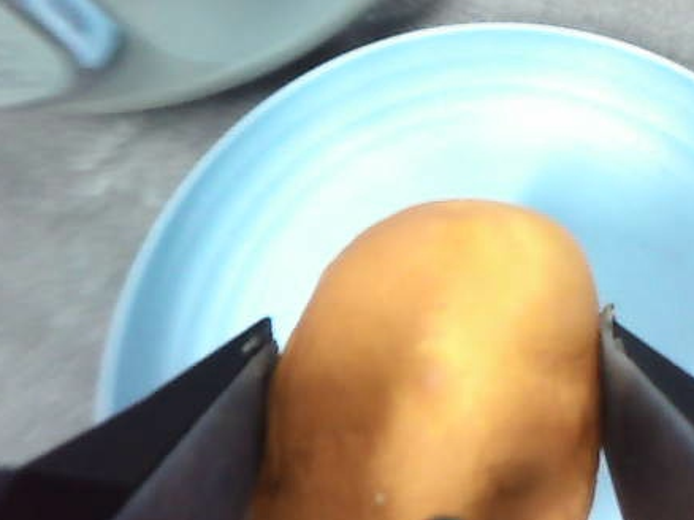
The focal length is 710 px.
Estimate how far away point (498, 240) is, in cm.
11.3
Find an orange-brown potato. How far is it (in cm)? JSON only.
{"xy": [433, 392], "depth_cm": 9.5}
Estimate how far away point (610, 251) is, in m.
0.21
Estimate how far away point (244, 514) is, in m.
0.11
